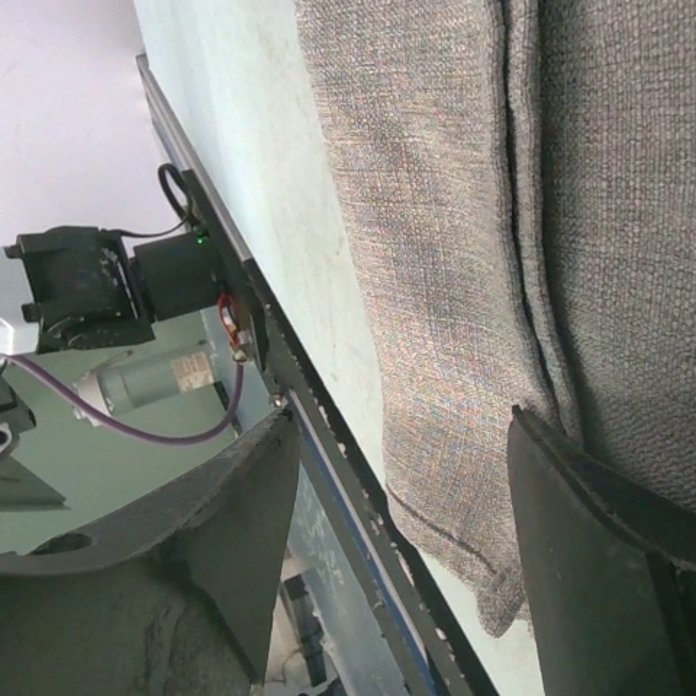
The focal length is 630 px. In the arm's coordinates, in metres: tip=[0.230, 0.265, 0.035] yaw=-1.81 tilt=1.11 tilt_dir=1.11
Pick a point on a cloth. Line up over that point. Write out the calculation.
Cloth: pixel (679, 189)
Where the gripper would land: (470, 394)
Error right in the image ≈ 0.038 m
Error up in the image ≈ 0.070 m
Image right, in the arm's axes = (cos(yaw), sin(yaw)) = (cos(-1.81), sin(-1.81)) = (-0.237, -0.972)
Image up, in the arm's axes = (-sin(yaw), cos(yaw)) = (0.972, -0.237)
Move = error right * image right + error up * image up = 0.038 * (-0.237, -0.972) + 0.070 * (0.972, -0.237) = (0.059, -0.054) m
Target = tip + move = (0.230, 0.265) + (0.059, -0.054) = (0.289, 0.211) m
Length of the move = sqrt(0.059^2 + (-0.054)^2) = 0.080 m
Already lined up (within 0.02 m)? 0.080 >= 0.02, so no
